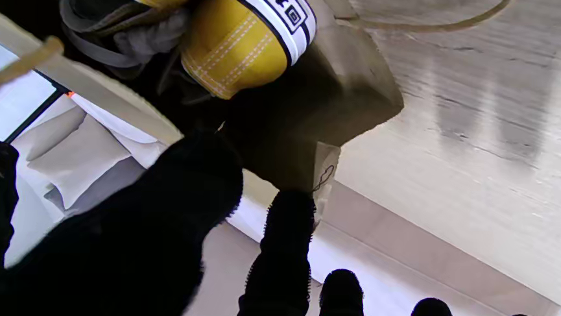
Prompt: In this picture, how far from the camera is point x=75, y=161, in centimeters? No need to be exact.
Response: Around 88 centimeters.

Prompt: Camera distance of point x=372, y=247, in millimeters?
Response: Roughly 479 millimeters.

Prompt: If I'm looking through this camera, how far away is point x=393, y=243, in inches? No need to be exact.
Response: It's about 18 inches away.

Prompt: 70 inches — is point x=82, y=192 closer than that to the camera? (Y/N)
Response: Y

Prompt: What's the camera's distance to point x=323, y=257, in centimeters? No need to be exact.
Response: Looks like 51 centimeters.

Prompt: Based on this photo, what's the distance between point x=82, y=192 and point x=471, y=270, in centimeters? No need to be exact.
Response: It comes to 81 centimeters.

